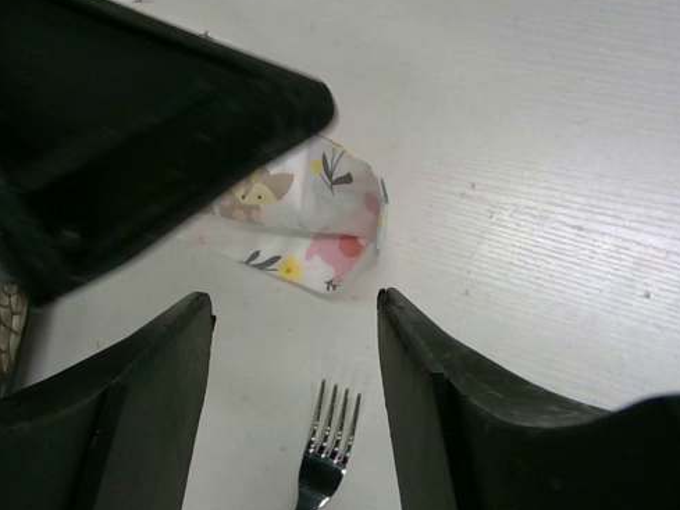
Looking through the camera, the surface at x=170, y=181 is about 12.1 centimetres away.
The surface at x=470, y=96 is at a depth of 31.0 centimetres.
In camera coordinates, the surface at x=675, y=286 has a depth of 27.5 centimetres.
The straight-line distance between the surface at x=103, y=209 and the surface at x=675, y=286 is 26.8 centimetres.
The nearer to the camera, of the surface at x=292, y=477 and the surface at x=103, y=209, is the surface at x=103, y=209.
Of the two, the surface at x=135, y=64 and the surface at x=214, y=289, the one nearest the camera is the surface at x=135, y=64.
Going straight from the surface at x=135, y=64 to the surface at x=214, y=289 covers 22.0 centimetres.
